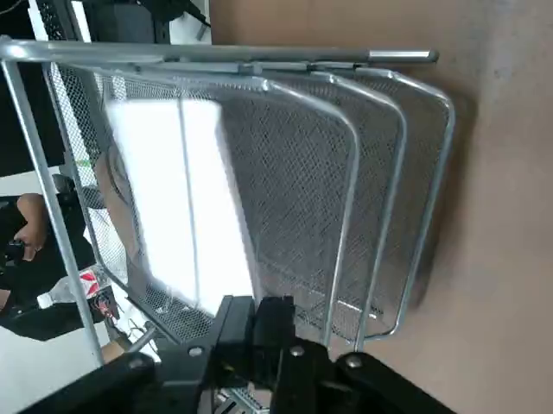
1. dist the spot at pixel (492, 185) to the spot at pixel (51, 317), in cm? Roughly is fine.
168 centimetres.
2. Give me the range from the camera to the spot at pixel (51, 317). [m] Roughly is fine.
1.41 metres.
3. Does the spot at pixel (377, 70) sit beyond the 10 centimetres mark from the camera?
Yes.
